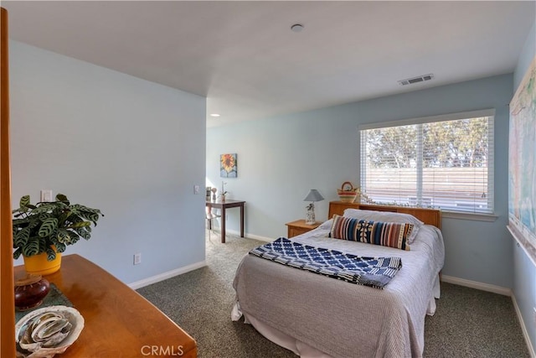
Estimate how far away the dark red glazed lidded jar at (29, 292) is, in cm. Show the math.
Opposite edges: (28, 274), (28, 309)
Actual size ≈ 13.9 cm
Size in pixels = 309 - 274 = 35 px
Focal length ≈ 260 px
Depth = focal length × actual size / size in pixels = 260 × 13.9 / 35 = 103.3 cm
